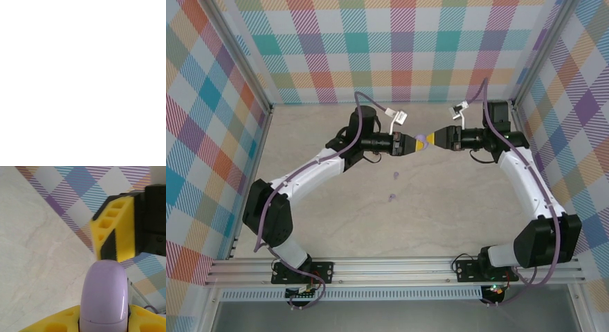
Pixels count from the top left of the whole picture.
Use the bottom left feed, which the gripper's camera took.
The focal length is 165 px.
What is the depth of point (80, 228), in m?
0.687
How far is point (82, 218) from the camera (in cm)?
66.1
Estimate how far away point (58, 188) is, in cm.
62.2
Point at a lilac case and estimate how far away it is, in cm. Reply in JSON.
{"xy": [104, 303], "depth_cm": 6.1}
